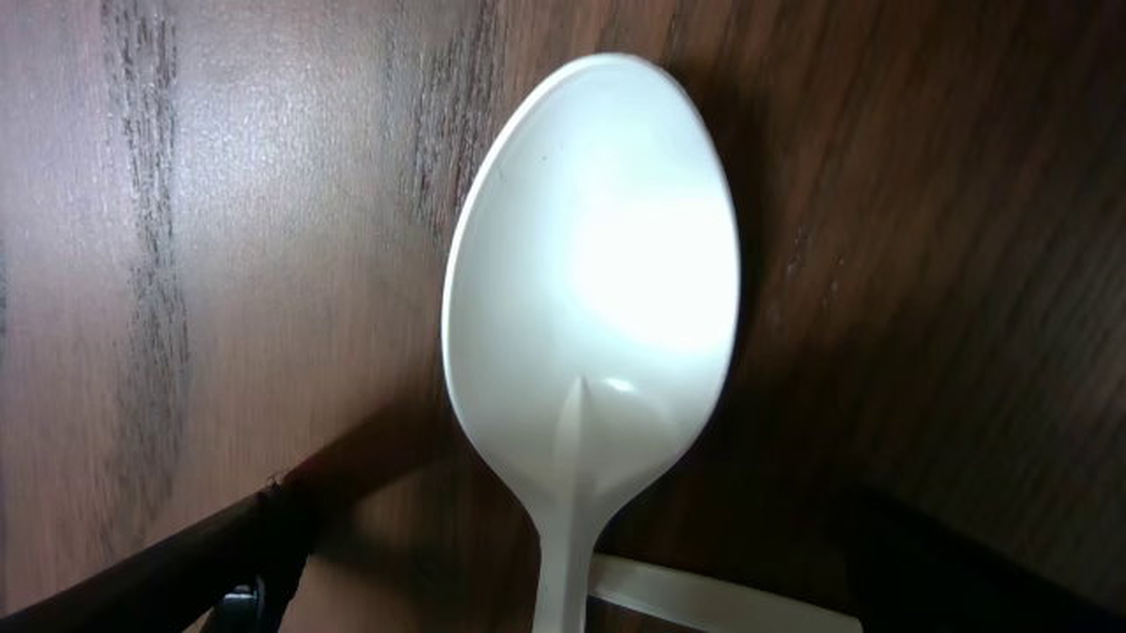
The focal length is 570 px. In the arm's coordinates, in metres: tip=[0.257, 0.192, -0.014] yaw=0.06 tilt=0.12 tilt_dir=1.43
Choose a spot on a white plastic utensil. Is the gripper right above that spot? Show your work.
White plastic utensil: at (592, 298)
Spot straight below the gripper: (562, 519)
Gap right in the image ≈ 0.003 m
Gap up in the image ≈ 0.040 m
Image right, in the arm's axes = (cos(yaw), sin(yaw)) = (cos(0.06), sin(0.06)) = (0.998, 0.060)
Image up, in the arm's axes = (-sin(yaw), cos(yaw)) = (-0.060, 0.998)
Move = gap right × image right + gap up × image up = 0.003 × (0.998, 0.060) + 0.040 × (-0.060, 0.998) = (0.001, 0.040) m
Goal = tip + move = (0.257, 0.192) + (0.001, 0.040) = (0.258, 0.232) m
Distance to move = √(0.001² + 0.040²) = 0.040 m
Lined up (within 0.02 m)? 0.040 ≥ 0.02, so no
